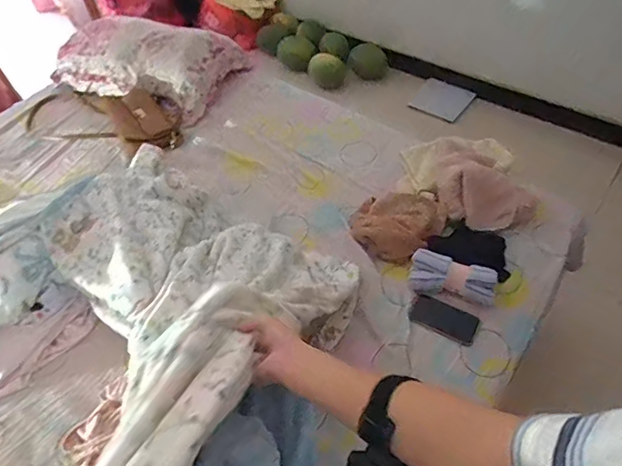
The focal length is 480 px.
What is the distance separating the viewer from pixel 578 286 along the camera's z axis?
1356mm

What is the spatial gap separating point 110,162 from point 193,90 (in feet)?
1.216

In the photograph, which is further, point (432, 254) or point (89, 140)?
point (89, 140)

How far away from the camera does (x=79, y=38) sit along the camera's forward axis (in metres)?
1.827

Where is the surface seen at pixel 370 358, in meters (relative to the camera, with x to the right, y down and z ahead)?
(0.132, 0.277, 1.059)

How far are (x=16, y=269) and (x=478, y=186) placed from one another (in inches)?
44.76

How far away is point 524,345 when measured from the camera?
1133 millimetres

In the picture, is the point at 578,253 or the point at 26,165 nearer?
the point at 578,253

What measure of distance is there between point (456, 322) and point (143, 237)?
0.762 m

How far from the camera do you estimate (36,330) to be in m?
1.123

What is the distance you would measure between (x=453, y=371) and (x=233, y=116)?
1141mm

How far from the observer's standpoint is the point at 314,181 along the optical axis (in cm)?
153.5

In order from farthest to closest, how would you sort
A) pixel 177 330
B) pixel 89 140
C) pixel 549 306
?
pixel 89 140 → pixel 549 306 → pixel 177 330

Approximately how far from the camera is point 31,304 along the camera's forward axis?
3.670ft

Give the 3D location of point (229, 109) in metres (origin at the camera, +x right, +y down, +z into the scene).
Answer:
(-0.297, -0.451, 1.771)

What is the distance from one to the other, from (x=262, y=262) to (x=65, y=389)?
1.740 feet

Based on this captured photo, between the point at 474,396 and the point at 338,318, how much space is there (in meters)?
0.340

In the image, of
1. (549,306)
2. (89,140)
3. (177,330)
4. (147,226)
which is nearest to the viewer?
(177,330)

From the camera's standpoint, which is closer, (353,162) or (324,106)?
(353,162)

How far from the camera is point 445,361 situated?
42.06 inches

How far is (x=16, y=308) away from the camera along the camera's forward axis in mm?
1087

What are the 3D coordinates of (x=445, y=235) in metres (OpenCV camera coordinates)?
(0.366, 0.008, 1.300)

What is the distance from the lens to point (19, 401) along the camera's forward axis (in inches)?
42.63
